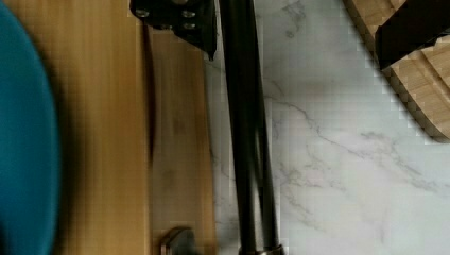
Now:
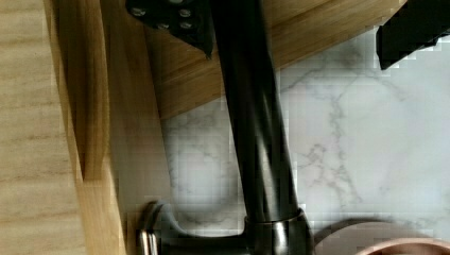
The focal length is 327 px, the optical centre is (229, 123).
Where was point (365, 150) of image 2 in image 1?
out of view
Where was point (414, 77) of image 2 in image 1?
out of view
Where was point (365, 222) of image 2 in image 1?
out of view
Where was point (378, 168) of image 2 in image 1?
out of view
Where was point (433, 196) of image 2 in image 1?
out of view
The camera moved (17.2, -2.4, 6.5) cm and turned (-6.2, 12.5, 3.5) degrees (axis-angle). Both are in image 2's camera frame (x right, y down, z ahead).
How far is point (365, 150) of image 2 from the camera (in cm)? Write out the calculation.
Same point in image 1: out of view, so can't triangulate
Depth by eye ≈ 21.7 cm
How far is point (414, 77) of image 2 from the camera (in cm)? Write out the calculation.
Same point in image 1: out of view, so can't triangulate
Depth by eye ≈ 21.8 cm
